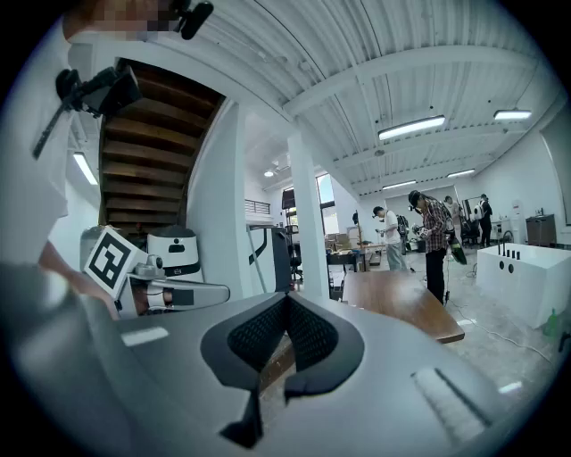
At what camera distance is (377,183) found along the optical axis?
12.551ft

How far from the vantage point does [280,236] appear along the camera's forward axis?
1.67 meters

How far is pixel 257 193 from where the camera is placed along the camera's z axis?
739.5 cm

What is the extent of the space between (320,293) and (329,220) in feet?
18.56

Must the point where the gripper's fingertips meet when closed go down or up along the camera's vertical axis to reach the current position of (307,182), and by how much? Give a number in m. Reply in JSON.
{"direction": "up", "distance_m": 0.583}

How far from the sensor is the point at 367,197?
16.866 ft

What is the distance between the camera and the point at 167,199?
5.379 ft

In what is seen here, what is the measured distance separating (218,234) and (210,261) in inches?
15.45

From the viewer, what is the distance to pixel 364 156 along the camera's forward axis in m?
2.48

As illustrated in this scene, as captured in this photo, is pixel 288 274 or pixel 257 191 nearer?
pixel 288 274

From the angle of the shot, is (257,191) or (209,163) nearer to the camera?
(209,163)

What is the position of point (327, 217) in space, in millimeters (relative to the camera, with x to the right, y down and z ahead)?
(2095, -470, 6765)

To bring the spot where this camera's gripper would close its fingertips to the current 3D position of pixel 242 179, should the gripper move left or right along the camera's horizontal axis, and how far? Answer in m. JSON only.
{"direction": "left", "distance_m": 0.371}

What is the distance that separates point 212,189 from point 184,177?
0.82 m

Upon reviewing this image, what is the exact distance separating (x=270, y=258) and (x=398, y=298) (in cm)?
122.5

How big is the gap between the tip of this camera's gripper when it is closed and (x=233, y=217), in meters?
0.99

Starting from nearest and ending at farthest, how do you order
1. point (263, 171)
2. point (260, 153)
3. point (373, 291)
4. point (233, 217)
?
point (373, 291), point (233, 217), point (260, 153), point (263, 171)

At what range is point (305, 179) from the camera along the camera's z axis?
62.29 inches

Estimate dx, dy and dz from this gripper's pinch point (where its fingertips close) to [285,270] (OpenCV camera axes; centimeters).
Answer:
(-0.9, 48.5, 150.7)

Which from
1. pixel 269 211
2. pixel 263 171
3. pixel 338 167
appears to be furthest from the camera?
pixel 269 211

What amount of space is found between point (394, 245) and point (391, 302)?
2.22 metres

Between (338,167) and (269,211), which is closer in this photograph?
(338,167)

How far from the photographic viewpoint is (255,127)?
137.74 inches

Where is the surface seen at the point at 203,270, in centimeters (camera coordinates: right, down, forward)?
(-103.1, 55.1, 146.6)

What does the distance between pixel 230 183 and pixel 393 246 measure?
113.13 inches

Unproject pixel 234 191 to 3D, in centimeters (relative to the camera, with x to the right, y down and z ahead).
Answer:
(-41.8, -27.6, 100.2)

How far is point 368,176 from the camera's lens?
372.1 cm
